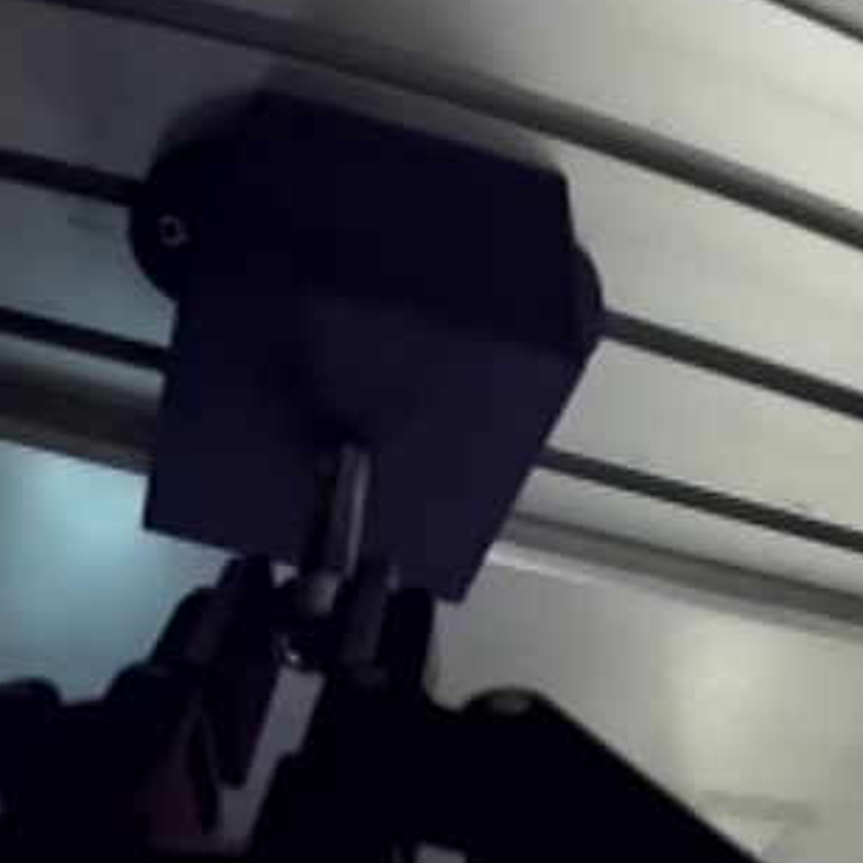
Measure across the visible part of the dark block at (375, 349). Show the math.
Physical size ≈ 7.3 cm
Endpoints: (181, 305), (568, 394)
Size in the image = √((568 − 181)² + (394 − 305)²) = 397 px
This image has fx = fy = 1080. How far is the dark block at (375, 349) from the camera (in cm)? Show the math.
Distance from the camera = focal length × physical size / size in the image = 1080 × 7.3 / 397 = 19.9 cm
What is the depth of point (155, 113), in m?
0.229
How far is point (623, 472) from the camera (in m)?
0.319
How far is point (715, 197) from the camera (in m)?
0.247
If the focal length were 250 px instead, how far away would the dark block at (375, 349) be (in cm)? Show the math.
Distance from the camera = focal length × physical size / size in the image = 250 × 7.3 / 397 = 4.6 cm
